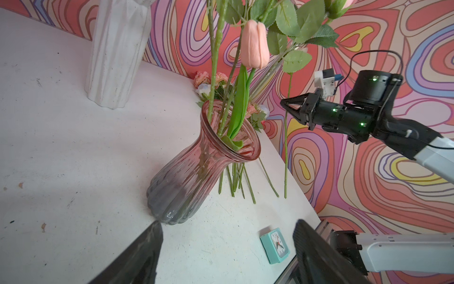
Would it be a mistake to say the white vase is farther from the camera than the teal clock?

Yes.

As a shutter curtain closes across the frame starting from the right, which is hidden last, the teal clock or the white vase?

The white vase.

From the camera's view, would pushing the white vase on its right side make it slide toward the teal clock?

No.

